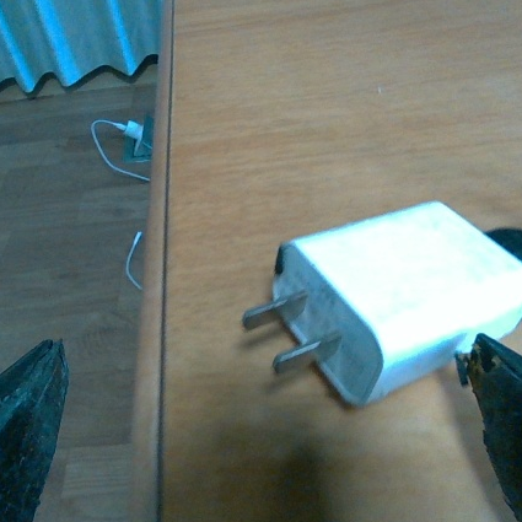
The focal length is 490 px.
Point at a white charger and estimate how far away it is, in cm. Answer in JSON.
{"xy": [409, 300], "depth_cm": 10.2}
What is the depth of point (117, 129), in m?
1.20
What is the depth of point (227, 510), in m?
0.10
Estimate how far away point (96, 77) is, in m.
1.40
